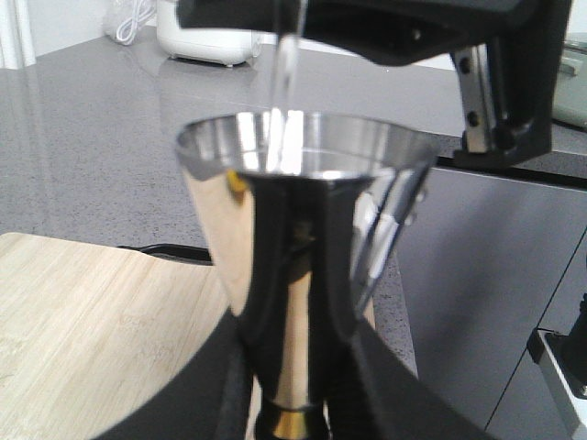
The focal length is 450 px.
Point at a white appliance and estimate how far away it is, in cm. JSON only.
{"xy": [229, 48], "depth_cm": 91.2}
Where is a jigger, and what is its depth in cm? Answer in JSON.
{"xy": [303, 214], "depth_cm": 6.4}
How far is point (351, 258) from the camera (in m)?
0.072
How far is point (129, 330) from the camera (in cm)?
27.2
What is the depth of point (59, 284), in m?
0.298
